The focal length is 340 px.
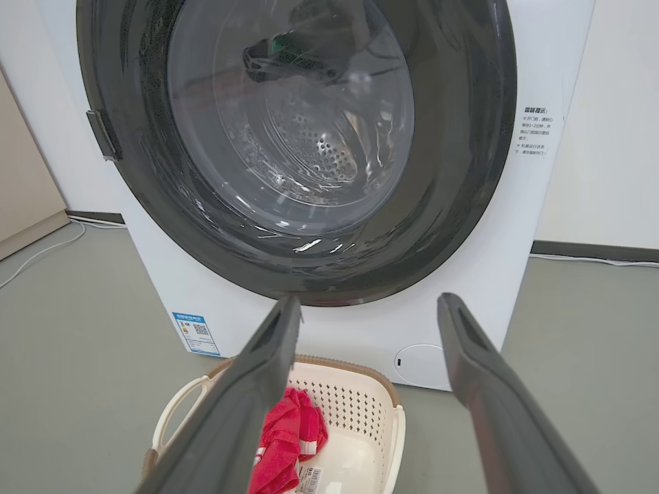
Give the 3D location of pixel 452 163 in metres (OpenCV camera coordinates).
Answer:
(0.134, -0.091, 0.370)

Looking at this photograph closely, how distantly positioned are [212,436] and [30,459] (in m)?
0.81

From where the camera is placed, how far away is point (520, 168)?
0.38m

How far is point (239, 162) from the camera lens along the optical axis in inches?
20.83

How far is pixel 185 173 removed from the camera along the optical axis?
522 millimetres

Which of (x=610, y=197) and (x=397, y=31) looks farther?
(x=610, y=197)

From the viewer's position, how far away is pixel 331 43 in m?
0.41

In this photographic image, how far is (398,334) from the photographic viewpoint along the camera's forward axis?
1.870 ft

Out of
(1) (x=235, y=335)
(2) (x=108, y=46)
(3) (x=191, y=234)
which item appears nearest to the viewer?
(2) (x=108, y=46)

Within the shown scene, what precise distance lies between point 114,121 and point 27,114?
4.021 ft

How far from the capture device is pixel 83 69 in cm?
45.3

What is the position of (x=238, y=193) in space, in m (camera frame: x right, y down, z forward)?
(-0.136, -0.079, 0.540)

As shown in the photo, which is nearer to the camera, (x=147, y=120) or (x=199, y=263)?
(x=147, y=120)

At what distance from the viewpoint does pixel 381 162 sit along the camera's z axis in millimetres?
451

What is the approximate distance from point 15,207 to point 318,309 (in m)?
1.40

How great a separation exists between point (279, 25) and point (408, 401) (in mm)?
621

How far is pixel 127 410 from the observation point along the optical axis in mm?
670

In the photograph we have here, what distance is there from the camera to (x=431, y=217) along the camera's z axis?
40.8 centimetres

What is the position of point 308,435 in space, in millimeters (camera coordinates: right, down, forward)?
(-34, 304, 532)

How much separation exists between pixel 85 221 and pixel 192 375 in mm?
1176

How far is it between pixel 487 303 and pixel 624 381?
0.42 meters

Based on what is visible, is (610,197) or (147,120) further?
(610,197)

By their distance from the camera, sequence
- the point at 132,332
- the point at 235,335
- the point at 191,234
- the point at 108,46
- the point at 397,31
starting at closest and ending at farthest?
the point at 397,31 → the point at 108,46 → the point at 191,234 → the point at 235,335 → the point at 132,332
